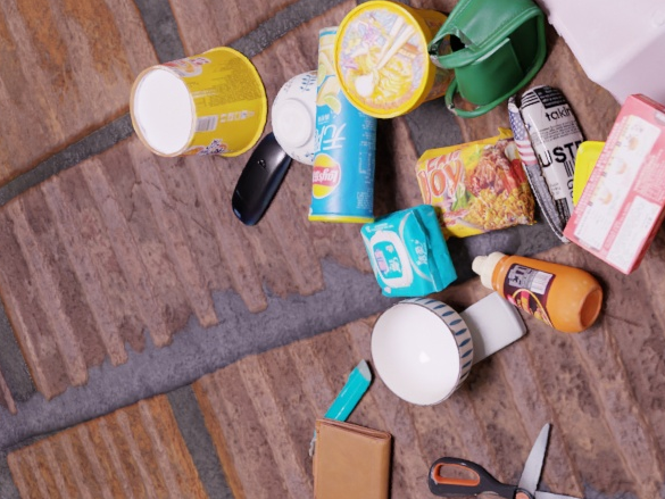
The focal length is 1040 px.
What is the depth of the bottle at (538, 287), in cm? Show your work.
Opposite edges: (472, 269), (603, 302)
Real size parallel to the image plane ≈ 14.3 cm
Size in the image = √((603 − 472)² + (302 − 269)²) = 135 px
Distance from the camera = focal length × real size / size in the image = 1040 × 14.3 / 135 = 110.2 cm
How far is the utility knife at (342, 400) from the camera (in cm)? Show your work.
Opposite edges: (365, 360), (309, 451)
Real size parallel to the image plane ≈ 13.2 cm
Size in the image = √((365 − 309)² + (451 − 360)²) = 107 px
Distance from the camera = focal length × real size / size in the image = 1040 × 13.2 / 107 = 128.3 cm
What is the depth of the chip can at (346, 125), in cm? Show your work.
Opposite edges: (336, 27), (330, 222)
Real size parallel to the image plane ≈ 21.5 cm
Size in the image = √((336 − 330)² + (222 − 27)²) = 195 px
Distance from the camera = focal length × real size / size in the image = 1040 × 21.5 / 195 = 114.7 cm
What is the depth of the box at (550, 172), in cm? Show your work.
Opposite edges: (516, 94), (565, 240)
Real size parallel to the image plane ≈ 15.7 cm
Size in the image = √((565 − 516)² + (240 − 94)²) = 154 px
Distance from the camera = focal length × real size / size in the image = 1040 × 15.7 / 154 = 106.0 cm
